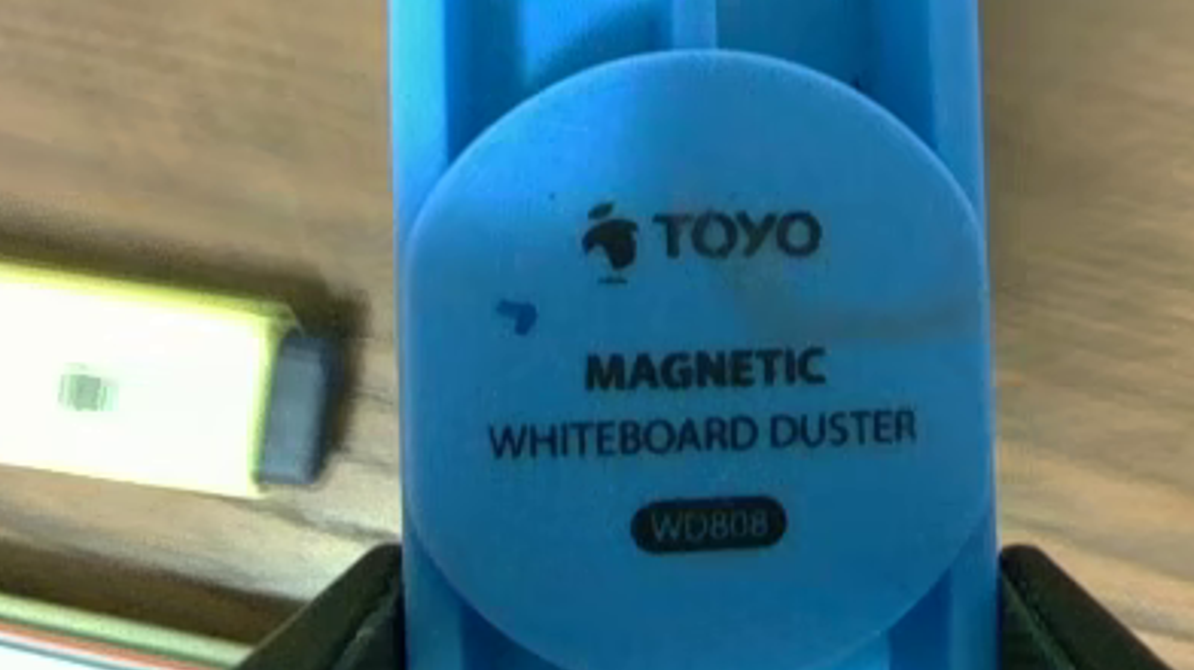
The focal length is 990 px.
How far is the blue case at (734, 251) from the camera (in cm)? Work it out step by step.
Actual size: about 4.6 cm
Endpoints: (399, 258), (981, 246)
Size in pixels = sqrt((981 - 399)^2 + (258 - 246)^2) = 582 px
Distance from the camera = focal length * actual size / size in pixels = 990 * 4.6 / 582 = 7.8 cm
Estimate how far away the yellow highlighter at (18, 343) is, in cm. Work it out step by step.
Actual size: about 2.7 cm
Endpoints: (1, 461), (30, 268)
Size in pixels = sqrt((30 - 1)^2 + (461 - 268)^2) = 195 px
Distance from the camera = focal length * actual size / size in pixels = 990 * 2.7 / 195 = 13.7 cm
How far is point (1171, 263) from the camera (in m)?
0.16
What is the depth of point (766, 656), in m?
0.08
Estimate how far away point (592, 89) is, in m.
0.08
